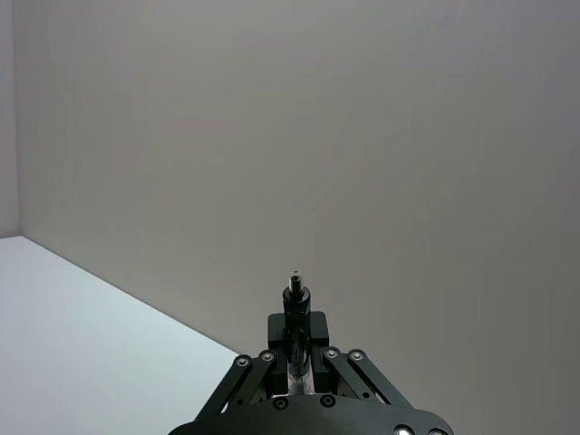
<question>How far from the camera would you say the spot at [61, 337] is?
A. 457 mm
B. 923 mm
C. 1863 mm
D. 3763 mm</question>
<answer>A</answer>
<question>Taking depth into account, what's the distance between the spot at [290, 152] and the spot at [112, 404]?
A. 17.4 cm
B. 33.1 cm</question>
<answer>B</answer>
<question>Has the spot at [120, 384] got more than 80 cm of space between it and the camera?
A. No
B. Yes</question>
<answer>A</answer>
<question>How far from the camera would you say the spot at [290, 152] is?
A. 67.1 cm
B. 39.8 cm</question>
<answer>B</answer>
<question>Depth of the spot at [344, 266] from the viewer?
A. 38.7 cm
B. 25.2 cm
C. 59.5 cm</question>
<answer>A</answer>
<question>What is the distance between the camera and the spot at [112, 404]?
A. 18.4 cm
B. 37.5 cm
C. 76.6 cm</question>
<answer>B</answer>
